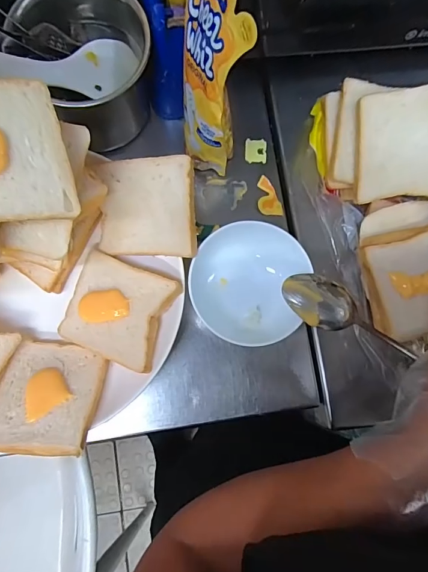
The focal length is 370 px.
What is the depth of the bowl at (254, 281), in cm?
34.0
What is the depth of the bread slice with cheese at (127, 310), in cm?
32.8
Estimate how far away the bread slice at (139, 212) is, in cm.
32.0
